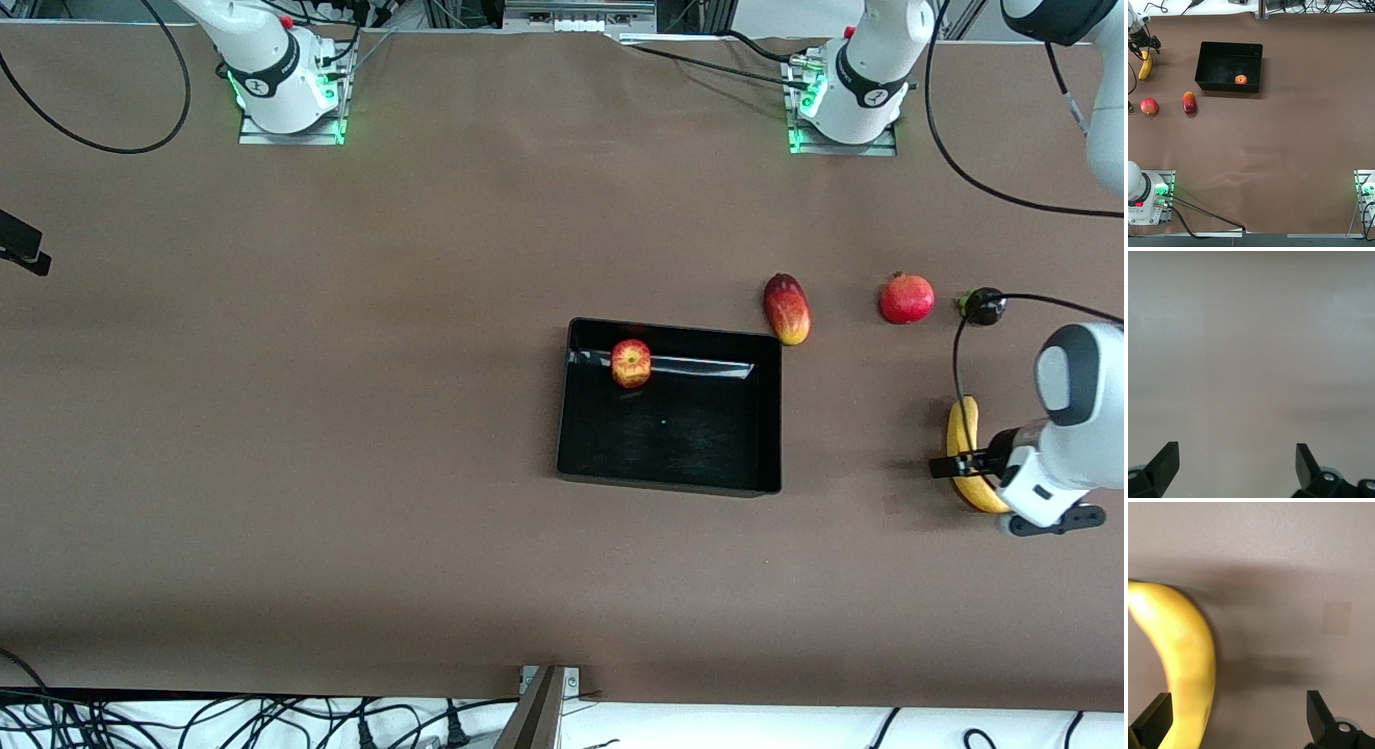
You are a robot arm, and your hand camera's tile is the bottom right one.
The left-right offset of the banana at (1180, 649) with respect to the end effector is 1.7 inches to the left.
